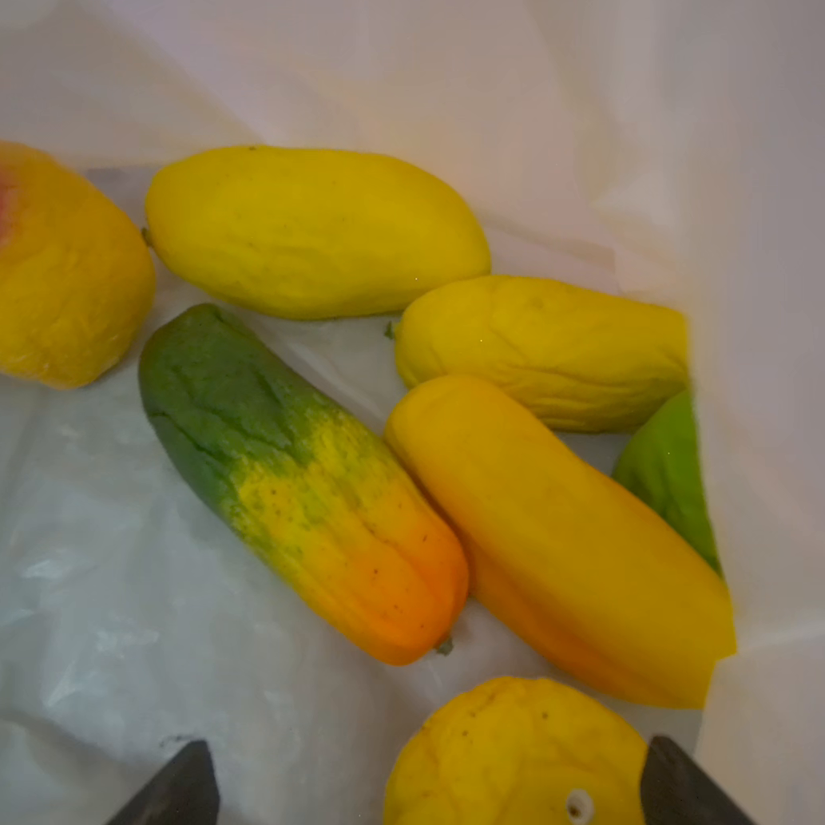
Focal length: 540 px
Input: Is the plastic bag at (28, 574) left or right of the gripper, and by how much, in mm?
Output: left: 116 millimeters
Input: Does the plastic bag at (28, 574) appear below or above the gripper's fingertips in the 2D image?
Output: above
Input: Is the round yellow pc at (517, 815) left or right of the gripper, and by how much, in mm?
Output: right: 20 millimeters
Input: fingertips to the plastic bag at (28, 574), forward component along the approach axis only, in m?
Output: 0.068 meters
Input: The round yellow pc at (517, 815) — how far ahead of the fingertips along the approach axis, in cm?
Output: 0.6 centimeters
